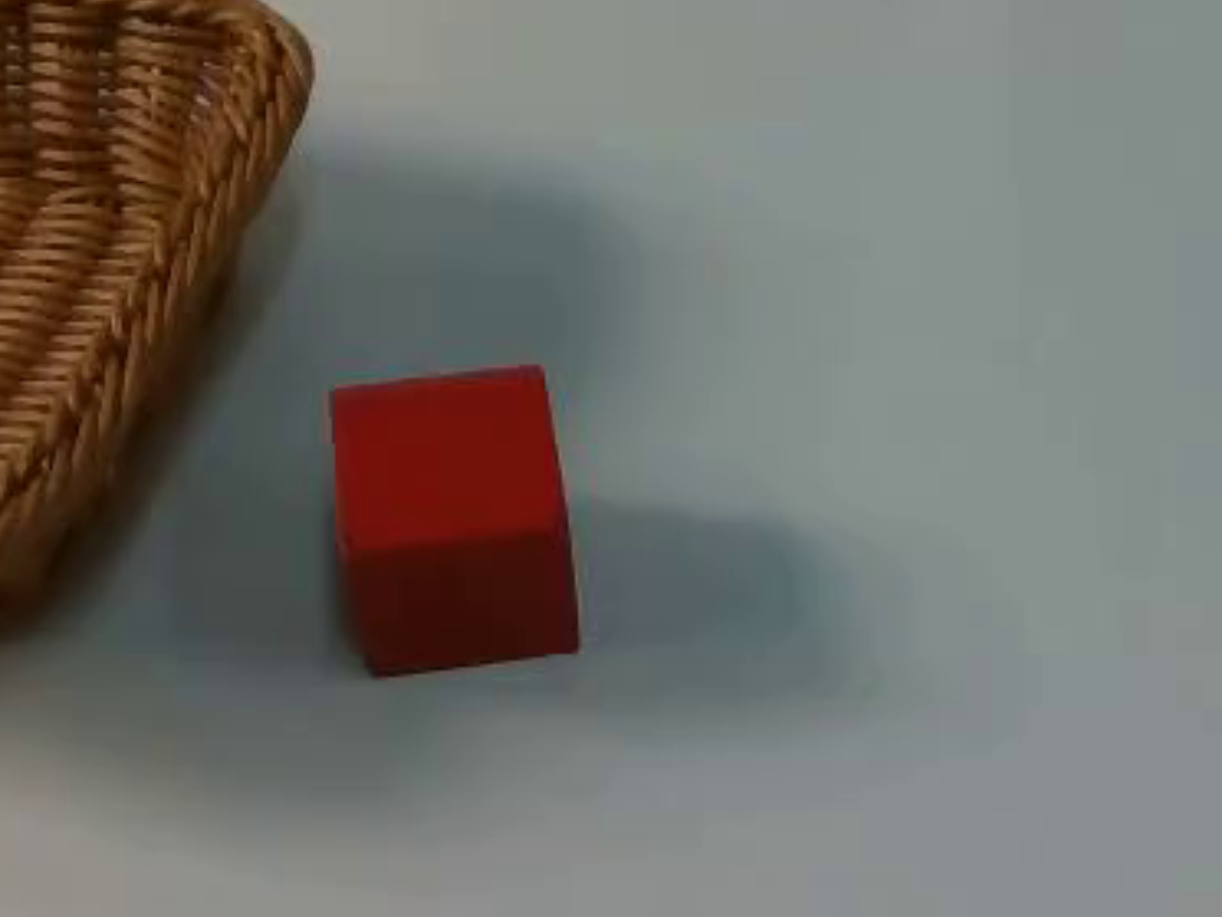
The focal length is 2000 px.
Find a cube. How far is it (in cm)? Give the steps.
Location: (458, 517)
Endpoints: (434, 378), (467, 666)
Apparent size = √((467 - 434)² + (666 - 378)²) = 290 px
Real size ≈ 6.6 cm
Distance = focal length · real size / apparent size = 2000 · 6.6 / 290 = 45.5 cm
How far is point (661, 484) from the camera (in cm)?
49.3
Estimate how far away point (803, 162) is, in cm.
56.6
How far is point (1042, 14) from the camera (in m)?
0.604
